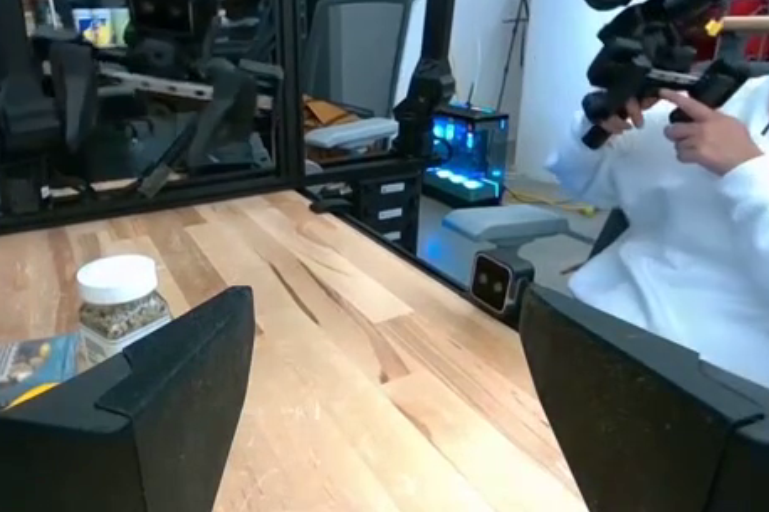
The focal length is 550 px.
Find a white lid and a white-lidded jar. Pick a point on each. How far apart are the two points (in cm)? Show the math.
White lid: pixel (116, 277), depth ≈ 31.7 cm
White-lidded jar: pixel (125, 311), depth ≈ 31.6 cm
Offset across the image ≈ 2.0 cm
Depth offset = 31.7 - 31.6 = 0.1 cm
Total distance = √(offset across the image² + depth offset²) = √(2.0² + 0.1²) = 2.0 cm
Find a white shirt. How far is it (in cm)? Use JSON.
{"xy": [726, 272], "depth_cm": 51.9}
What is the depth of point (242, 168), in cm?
85.1
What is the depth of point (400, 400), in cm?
37.5
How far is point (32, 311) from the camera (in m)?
0.497
